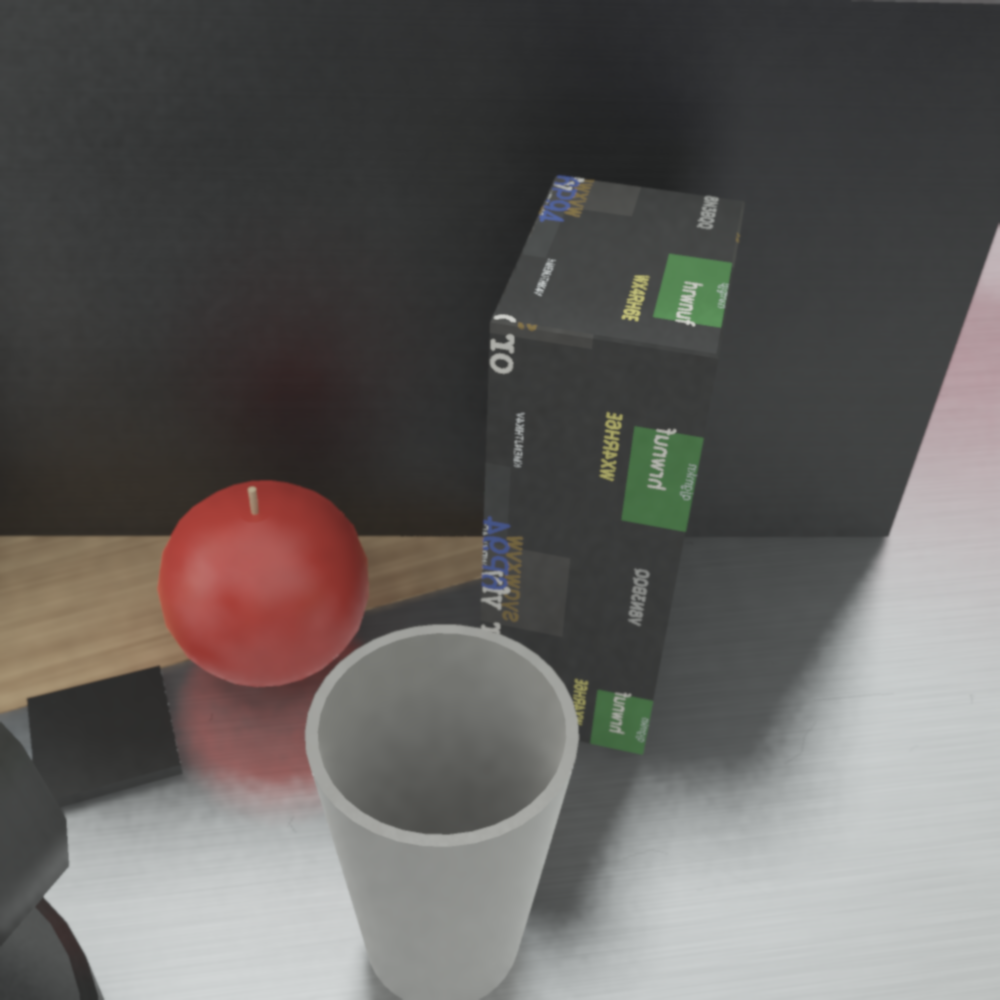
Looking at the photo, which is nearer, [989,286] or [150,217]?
[150,217]

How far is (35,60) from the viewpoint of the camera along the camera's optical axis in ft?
1.138

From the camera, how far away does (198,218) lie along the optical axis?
383mm

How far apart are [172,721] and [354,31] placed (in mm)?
239

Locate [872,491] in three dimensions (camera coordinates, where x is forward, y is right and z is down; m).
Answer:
(0.475, 0.154, -0.004)

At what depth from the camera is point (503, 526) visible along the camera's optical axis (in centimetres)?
34.8

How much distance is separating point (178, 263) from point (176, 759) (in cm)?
16.9

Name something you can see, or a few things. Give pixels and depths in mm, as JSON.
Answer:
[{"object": "tile", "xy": [103, 736], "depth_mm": 397}]

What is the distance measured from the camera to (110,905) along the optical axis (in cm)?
35.6

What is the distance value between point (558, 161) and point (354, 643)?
0.629ft

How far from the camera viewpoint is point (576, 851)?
1.231 feet

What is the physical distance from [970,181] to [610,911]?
266mm

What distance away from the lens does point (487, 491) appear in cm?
34.0

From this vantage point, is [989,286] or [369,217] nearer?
[369,217]

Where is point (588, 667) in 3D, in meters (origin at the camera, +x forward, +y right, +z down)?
(0.380, 0.029, 0.055)

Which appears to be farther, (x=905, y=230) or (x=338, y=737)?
(x=905, y=230)

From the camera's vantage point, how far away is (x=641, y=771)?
15.73 inches

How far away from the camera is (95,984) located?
308 millimetres
